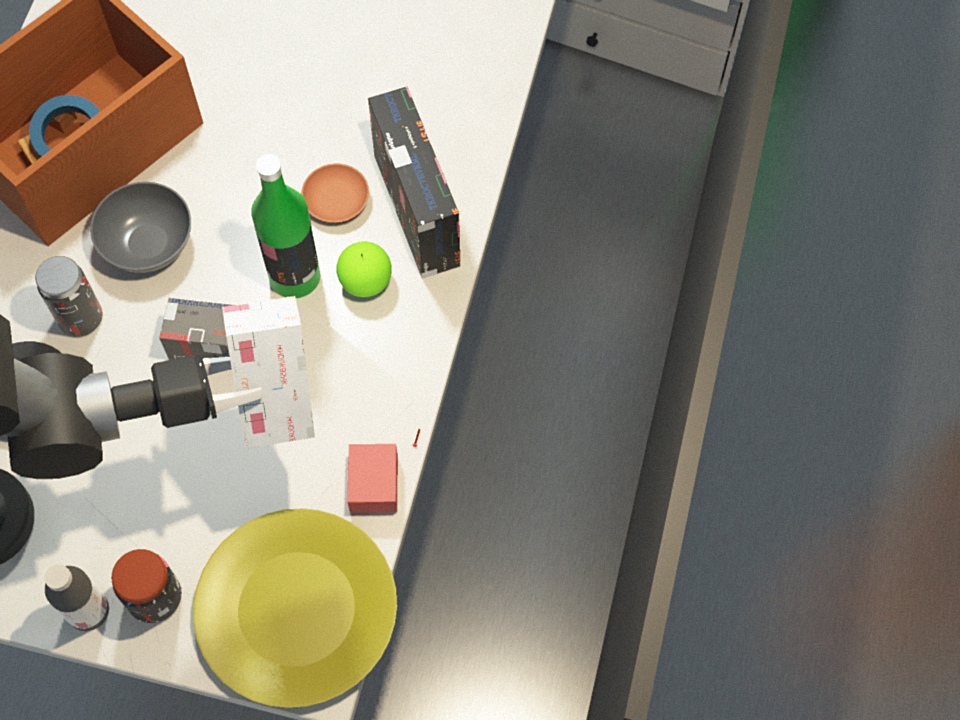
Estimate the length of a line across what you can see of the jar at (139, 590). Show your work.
Actual size ≈ 7.1 cm
Edge pixels: (123, 603), (169, 567)
Size in the image = √((169 - 123)² + (603 - 567)²) = 58 px
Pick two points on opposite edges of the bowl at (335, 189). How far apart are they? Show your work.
Actual size ≈ 9.0 cm
Edge pixels: (325, 165), (347, 219)
Size in the image = √((347 - 325)² + (219 - 165)²) = 58 px
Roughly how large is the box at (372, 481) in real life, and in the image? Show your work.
Actual size ≈ 9.0 cm
Edge pixels: (372, 444), (372, 511)
Size in the image = 511 - 444 = 67 px
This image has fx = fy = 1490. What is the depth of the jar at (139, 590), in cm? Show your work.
Distance = focal length × actual size / size in the image = 1490 × 7.1 / 58 = 182.4 cm
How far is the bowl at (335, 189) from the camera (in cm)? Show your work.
Distance = focal length × actual size / size in the image = 1490 × 9.0 / 58 = 231.2 cm
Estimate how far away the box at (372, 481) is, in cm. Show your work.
Distance = focal length × actual size / size in the image = 1490 × 9.0 / 67 = 200.1 cm
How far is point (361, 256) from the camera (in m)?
2.087
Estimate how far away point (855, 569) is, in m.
2.948
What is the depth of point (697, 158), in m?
3.339
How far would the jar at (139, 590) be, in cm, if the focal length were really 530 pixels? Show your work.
Distance = focal length × actual size / size in the image = 530 × 7.1 / 58 = 64.9 cm
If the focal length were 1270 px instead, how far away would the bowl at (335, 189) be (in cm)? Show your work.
Distance = focal length × actual size / size in the image = 1270 × 9.0 / 58 = 197.1 cm
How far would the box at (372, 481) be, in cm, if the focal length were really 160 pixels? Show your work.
Distance = focal length × actual size / size in the image = 160 × 9.0 / 67 = 21.5 cm
